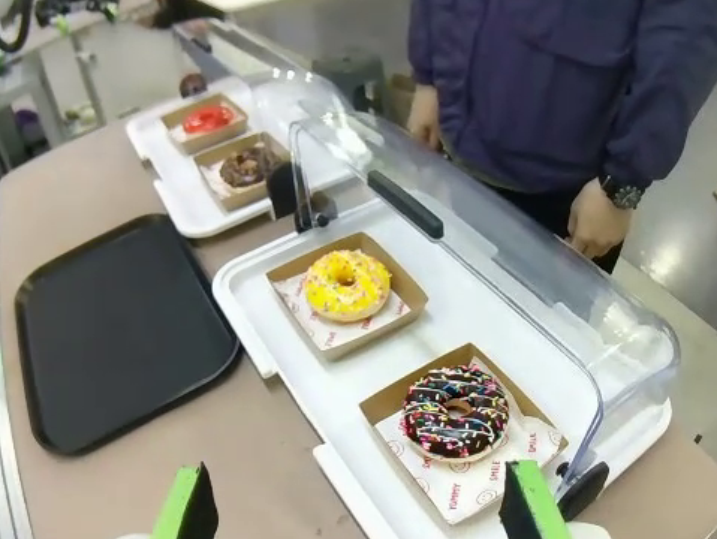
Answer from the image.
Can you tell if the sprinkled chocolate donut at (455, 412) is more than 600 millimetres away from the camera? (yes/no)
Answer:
No
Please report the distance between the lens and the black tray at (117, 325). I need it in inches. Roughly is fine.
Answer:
About 24 inches
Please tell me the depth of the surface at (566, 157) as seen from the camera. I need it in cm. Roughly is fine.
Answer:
About 70 centimetres
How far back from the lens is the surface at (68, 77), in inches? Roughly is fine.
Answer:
About 108 inches
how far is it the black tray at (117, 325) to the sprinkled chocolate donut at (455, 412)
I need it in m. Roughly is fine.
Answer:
About 0.42 metres
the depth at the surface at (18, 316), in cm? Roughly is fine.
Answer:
About 64 centimetres
